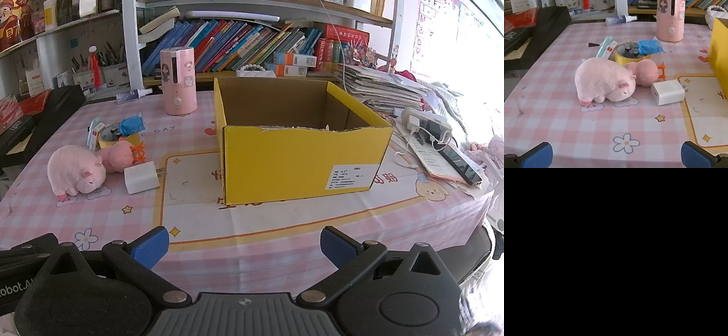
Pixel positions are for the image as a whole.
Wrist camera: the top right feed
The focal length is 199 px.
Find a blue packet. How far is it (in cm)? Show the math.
Pixel: (650, 46)
Edges: (638, 48), (661, 45)
Size in pixels = sqrt((661 - 638)^2 + (48 - 45)^2) = 23 px
Actual size ≈ 4.9 cm
Depth = focal length * actual size / size in pixels = 199 * 4.9 / 23 = 42.4 cm
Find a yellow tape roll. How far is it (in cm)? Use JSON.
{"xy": [630, 54], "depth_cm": 43.1}
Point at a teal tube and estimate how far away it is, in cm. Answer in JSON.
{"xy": [605, 46], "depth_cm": 45.4}
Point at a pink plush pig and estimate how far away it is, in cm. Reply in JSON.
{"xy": [604, 84], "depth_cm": 32.9}
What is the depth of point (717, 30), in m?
0.394
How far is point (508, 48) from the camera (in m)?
0.540
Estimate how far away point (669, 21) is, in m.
0.520
